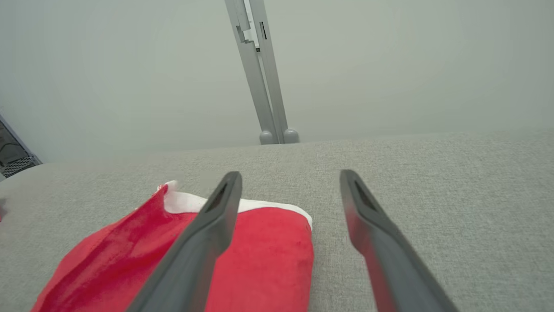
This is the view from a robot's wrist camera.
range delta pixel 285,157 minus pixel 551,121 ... -186mm
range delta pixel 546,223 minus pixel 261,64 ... -407mm
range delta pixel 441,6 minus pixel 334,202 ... 209mm
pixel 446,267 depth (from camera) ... 176mm
